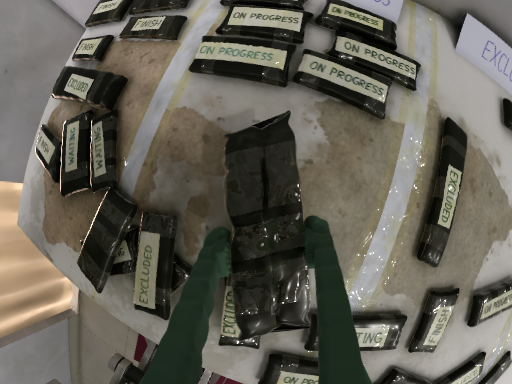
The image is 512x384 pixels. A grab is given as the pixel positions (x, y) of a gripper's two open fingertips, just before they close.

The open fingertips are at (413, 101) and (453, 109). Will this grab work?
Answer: No

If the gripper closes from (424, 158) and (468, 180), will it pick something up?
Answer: Yes

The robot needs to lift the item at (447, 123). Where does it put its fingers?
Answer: [[416, 193], [465, 204]]

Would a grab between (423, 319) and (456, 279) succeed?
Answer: No

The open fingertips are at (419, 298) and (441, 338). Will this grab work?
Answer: Yes

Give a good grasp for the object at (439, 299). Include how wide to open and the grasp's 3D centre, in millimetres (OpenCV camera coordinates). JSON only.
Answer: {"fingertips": [[409, 314], [453, 317]], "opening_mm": 79, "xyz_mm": [213, 149, 197]}

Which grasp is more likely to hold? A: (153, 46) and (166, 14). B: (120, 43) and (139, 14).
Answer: A

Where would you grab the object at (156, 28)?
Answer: [[142, 45], [162, 14]]

